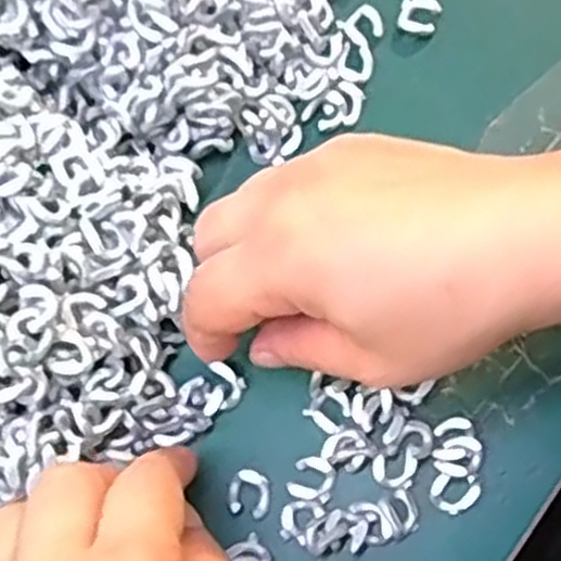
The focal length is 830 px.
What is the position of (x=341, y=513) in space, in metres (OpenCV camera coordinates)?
(0.021, 0.080, 0.276)

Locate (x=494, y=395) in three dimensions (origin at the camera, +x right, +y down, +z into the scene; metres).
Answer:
(0.076, 0.041, 0.285)

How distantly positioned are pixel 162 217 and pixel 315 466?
102 millimetres

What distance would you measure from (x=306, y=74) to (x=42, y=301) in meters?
0.133

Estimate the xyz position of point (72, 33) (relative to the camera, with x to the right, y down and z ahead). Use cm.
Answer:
(-7.2, -8.5, 32.4)

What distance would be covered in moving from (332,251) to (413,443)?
93mm

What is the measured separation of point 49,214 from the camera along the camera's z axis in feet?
0.961

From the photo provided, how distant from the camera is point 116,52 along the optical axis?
1.068 feet

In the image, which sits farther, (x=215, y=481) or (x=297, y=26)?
(x=297, y=26)

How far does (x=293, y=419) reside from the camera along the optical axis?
290 mm

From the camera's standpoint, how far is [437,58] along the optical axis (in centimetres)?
33.2

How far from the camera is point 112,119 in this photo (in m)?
0.318

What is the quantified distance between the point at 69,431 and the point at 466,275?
0.142 m

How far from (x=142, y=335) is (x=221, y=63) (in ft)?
0.345

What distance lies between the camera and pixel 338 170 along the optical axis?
9.45 inches

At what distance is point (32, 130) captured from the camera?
303 millimetres

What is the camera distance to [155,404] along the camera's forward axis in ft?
0.947

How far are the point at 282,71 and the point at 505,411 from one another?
0.153 meters

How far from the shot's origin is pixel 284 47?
1.076 feet

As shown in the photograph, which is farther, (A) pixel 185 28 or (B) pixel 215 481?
(A) pixel 185 28
